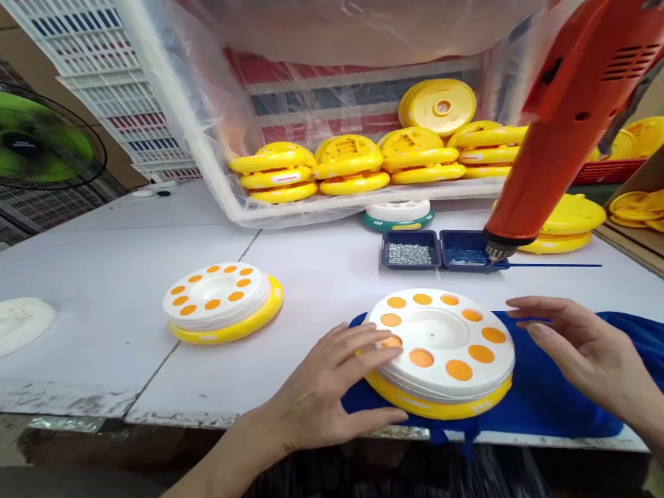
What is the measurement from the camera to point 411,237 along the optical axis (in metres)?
0.53

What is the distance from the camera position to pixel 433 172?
0.59m

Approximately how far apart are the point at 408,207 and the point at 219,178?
0.44 m

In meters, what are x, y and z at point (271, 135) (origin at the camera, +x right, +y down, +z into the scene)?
(-0.202, -0.509, 0.860)

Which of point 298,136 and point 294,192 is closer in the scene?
point 294,192

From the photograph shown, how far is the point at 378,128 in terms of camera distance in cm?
84.9

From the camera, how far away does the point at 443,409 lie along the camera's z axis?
0.757ft

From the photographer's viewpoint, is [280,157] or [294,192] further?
[294,192]

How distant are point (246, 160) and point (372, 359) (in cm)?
58.5

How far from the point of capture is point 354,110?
80.5 cm

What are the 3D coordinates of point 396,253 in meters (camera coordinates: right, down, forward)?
(0.139, 0.014, 0.512)

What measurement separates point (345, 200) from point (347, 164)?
11.5 cm

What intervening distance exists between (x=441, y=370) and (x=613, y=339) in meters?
0.14

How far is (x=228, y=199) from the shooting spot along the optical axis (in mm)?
591

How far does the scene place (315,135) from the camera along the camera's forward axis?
2.794ft

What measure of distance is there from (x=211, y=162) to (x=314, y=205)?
0.799ft

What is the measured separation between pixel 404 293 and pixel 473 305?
83 mm

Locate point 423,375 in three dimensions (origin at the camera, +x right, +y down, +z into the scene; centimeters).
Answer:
(8.3, 15.2, 20.7)

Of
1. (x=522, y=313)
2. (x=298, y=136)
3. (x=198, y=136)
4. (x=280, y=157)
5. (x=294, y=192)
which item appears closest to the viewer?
(x=522, y=313)

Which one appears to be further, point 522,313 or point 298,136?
point 298,136

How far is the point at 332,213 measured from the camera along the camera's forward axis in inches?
23.48

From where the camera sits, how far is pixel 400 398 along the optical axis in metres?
0.25

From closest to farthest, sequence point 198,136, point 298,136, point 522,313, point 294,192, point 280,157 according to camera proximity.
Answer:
point 522,313
point 198,136
point 280,157
point 294,192
point 298,136
